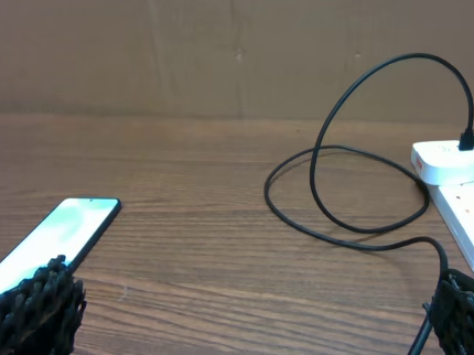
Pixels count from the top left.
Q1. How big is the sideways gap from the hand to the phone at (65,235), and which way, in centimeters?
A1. I'd say 20.7 centimeters to the left.

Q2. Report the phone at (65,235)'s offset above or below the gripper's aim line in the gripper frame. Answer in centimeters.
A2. It's 15.9 centimeters down.

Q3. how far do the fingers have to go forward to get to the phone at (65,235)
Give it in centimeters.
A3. Close to 22.9 centimeters.

